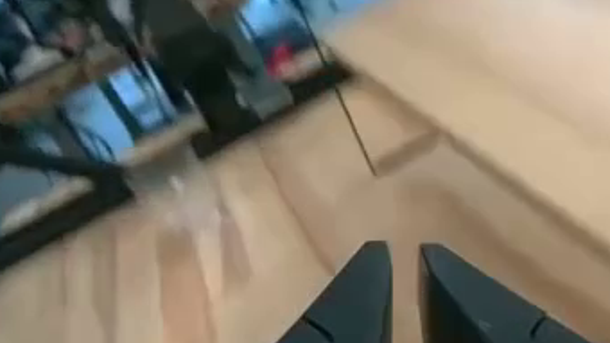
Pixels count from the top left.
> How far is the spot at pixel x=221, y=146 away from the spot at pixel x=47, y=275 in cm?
24.6 cm.
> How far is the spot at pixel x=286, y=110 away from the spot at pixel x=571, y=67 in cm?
51.5 cm.
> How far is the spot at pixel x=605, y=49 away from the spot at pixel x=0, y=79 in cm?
192.5 cm.
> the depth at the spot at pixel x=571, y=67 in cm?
27.1 cm.
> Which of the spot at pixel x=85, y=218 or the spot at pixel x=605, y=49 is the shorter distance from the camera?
The spot at pixel x=605, y=49.
